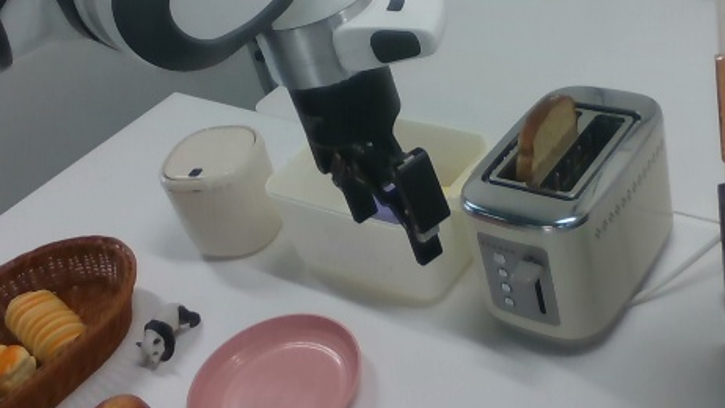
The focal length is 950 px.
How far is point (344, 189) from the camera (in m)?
0.78
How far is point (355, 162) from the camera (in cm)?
70.2
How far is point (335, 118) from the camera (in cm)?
66.5
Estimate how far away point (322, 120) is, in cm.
66.8
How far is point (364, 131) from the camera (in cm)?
67.3
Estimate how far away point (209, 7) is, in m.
0.55
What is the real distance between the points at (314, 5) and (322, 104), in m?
0.08
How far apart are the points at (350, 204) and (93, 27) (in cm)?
27.4
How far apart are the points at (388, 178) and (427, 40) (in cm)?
12.2
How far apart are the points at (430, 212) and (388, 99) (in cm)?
8.7
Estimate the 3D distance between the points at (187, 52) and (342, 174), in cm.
22.2
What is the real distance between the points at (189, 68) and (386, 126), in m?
0.16
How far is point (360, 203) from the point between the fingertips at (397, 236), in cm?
4.7
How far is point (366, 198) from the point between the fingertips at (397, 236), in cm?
4.7
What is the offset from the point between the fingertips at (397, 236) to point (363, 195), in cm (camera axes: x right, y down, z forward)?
-2.9, -3.2, 2.3
